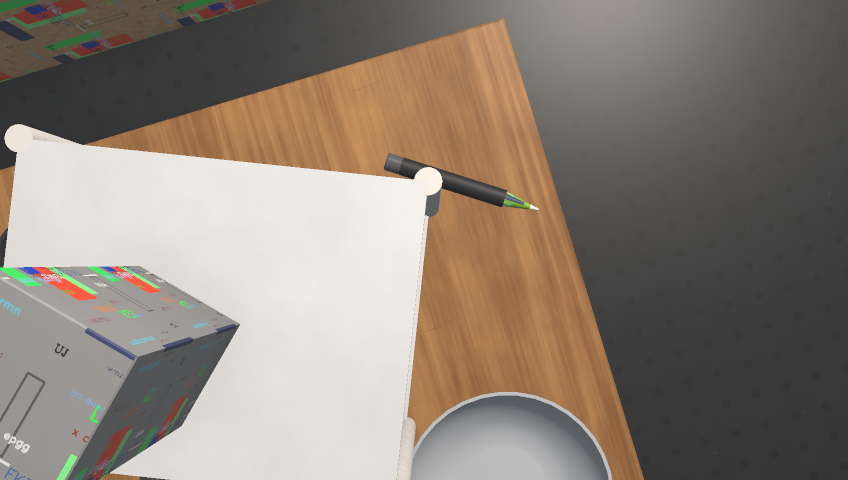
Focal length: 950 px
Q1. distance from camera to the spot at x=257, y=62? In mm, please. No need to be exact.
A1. 1541 mm

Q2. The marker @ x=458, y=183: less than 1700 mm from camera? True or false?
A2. true

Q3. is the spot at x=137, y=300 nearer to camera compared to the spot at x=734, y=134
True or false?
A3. true

